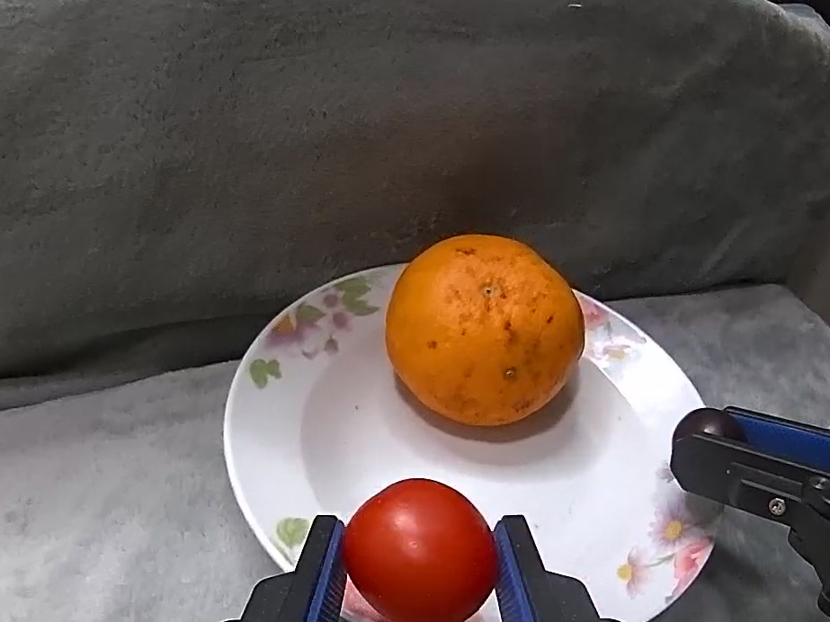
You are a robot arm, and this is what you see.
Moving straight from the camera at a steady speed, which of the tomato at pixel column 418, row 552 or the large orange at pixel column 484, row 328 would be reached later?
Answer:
The large orange.
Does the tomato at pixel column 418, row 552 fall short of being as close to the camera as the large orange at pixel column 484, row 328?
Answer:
No.
